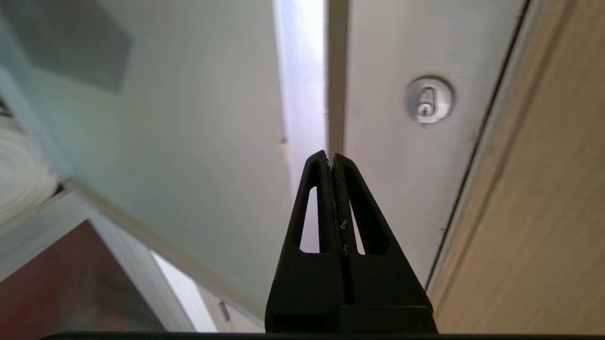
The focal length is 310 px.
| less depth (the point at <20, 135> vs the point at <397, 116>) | point at <397, 116> |
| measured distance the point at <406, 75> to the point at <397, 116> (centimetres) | 4.7 |
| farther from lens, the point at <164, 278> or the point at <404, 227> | point at <164, 278> |
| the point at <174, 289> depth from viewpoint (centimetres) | 86.9 |
